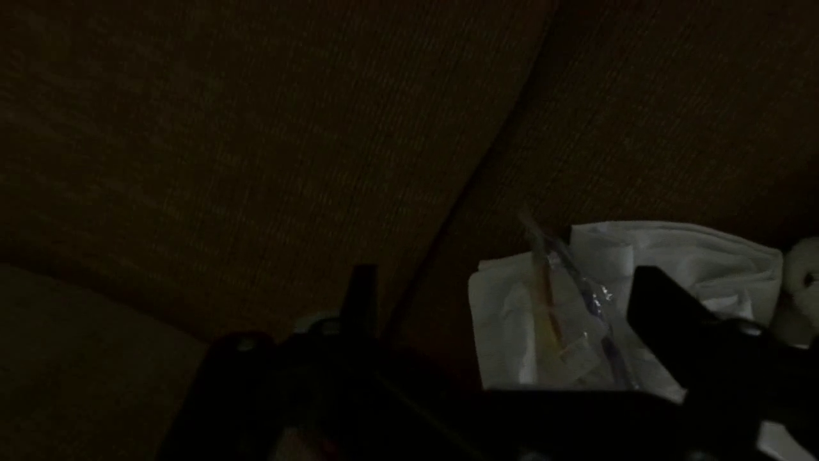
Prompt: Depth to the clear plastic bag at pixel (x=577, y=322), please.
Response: ~27.5 centimetres.

